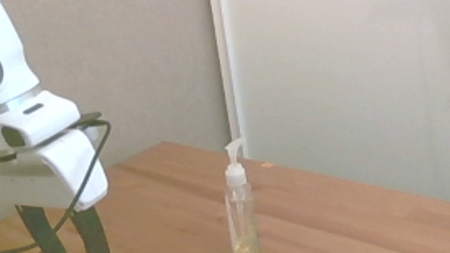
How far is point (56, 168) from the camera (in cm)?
63.6
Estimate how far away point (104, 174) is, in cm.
66.3
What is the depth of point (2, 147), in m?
0.655
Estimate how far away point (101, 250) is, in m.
0.705
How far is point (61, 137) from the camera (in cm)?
65.0
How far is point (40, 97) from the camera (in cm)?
68.4
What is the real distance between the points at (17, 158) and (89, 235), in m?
0.111
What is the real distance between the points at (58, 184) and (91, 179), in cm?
3.7
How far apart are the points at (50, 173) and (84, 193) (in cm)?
4.8
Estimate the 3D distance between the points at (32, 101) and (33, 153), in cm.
6.0
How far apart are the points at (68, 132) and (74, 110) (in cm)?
2.2
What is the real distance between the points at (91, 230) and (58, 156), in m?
0.106
